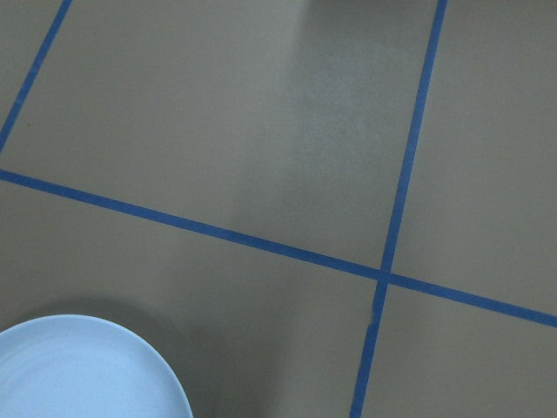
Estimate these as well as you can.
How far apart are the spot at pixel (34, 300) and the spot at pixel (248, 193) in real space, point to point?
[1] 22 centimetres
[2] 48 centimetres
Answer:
1
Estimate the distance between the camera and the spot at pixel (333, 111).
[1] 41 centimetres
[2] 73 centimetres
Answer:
1
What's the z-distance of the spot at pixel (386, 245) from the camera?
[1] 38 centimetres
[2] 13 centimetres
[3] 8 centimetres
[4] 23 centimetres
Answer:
1
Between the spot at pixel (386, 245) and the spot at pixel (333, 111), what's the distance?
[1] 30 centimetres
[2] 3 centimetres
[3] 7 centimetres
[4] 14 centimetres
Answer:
4
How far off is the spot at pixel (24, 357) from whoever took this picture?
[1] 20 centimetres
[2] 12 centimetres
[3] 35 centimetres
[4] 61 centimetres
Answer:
3
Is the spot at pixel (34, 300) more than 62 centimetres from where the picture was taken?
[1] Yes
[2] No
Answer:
2
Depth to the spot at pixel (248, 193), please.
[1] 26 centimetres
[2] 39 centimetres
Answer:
2
